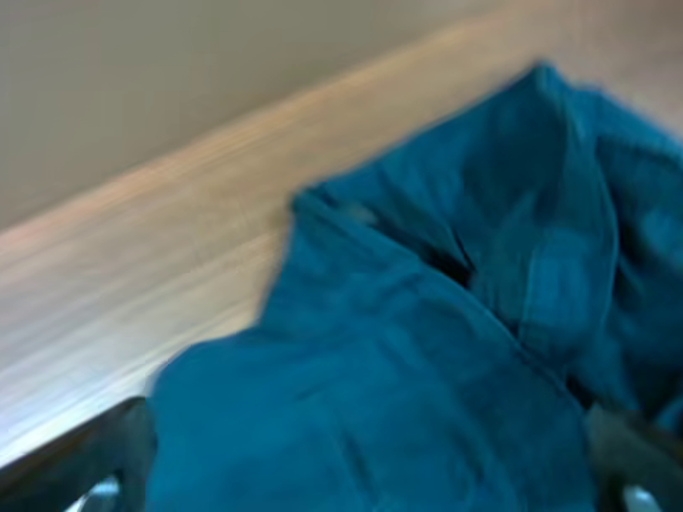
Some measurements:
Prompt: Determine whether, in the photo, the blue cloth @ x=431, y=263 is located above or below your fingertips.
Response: above

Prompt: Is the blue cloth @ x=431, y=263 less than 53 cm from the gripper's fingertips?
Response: yes

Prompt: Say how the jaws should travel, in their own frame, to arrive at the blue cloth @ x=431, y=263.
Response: right: 3.9 cm, down: 6.8 cm and forward: 20.4 cm

